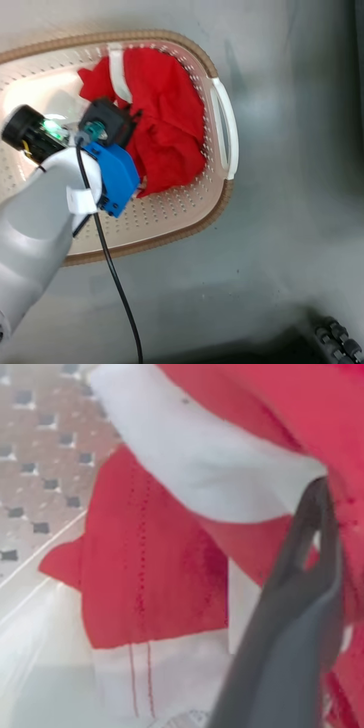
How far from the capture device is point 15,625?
0.760 ft

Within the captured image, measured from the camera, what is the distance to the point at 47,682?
230mm

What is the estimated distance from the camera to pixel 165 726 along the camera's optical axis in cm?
22.4

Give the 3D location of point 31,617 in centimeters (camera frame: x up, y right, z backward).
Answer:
(-2.3, -4.8, -23.1)

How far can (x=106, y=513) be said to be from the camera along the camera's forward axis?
0.208m

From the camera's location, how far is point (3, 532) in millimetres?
212

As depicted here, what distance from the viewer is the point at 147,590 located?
208mm

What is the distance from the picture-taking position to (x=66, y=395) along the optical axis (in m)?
0.173

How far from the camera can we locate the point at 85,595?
21.2cm

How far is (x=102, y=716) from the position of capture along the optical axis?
22.8cm
